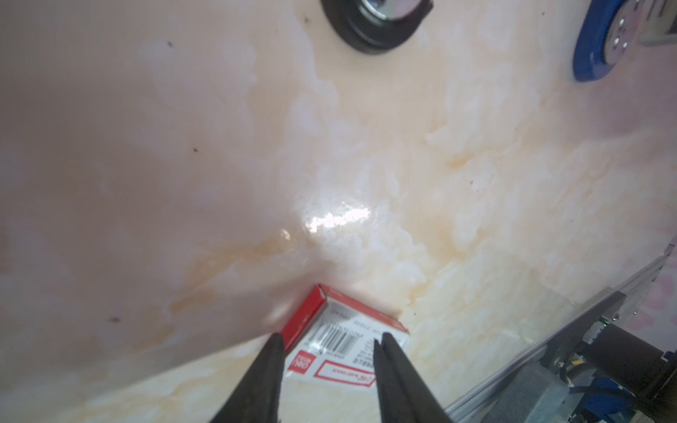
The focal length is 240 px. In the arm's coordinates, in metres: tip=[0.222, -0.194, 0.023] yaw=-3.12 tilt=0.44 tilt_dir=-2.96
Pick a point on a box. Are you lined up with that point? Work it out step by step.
Box: pixel (360, 311)
Where the gripper would land: (319, 331)
Error right in the picture ≈ 0.020 m
Error up in the picture ≈ 0.002 m
Picture right, in the arm's axes = (cos(yaw), sin(yaw)) = (cos(-3.12), sin(-3.12)) = (-1.000, -0.022)
Picture up, in the arm's axes = (-sin(yaw), cos(yaw)) = (0.022, -1.000)
Move = error right · picture right + error up · picture up = 0.020 · (-1.000, -0.022) + 0.002 · (0.022, -1.000) = (-0.020, -0.002) m
New position = tip + move = (0.222, -0.194) + (-0.020, -0.002) = (0.202, -0.196) m
Length of the move = √((-0.020)² + (-0.002)²) = 0.02010 m
Lined up (within 0.02 m)? 0.02010 ≥ 0.02, so no
